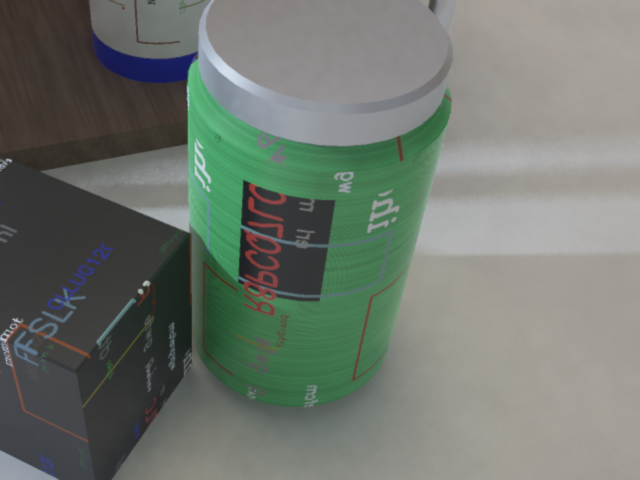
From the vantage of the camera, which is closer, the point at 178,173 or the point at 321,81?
the point at 321,81

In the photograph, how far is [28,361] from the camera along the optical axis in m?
0.255

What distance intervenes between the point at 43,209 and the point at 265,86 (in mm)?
100

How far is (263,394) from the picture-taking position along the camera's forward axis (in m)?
0.325

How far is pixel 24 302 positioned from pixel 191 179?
0.065 metres

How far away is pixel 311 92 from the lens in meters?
0.235

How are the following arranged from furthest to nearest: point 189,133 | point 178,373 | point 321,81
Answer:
point 178,373, point 189,133, point 321,81

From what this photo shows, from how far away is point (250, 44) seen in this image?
24.8cm

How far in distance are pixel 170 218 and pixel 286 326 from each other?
12.6 cm

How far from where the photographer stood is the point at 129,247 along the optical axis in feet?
0.927

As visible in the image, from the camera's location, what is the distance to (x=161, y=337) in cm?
30.1

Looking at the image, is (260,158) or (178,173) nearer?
(260,158)

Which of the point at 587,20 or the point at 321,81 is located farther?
the point at 587,20

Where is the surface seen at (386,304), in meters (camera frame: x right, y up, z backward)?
(0.023, -0.023, -0.306)

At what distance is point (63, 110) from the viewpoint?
42.2 cm

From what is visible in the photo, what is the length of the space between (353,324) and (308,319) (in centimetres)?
1.8

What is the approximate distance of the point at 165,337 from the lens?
0.999 ft

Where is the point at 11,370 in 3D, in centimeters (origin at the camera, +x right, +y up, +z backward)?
(-9.4, -4.0, -26.4)

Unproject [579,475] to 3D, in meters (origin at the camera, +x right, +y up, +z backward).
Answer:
(0.098, -0.089, -0.328)

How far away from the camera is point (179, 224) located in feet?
1.305

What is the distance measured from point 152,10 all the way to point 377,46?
0.194 meters

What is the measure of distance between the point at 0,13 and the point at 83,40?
52 millimetres

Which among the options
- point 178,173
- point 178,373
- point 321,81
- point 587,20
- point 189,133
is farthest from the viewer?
point 587,20
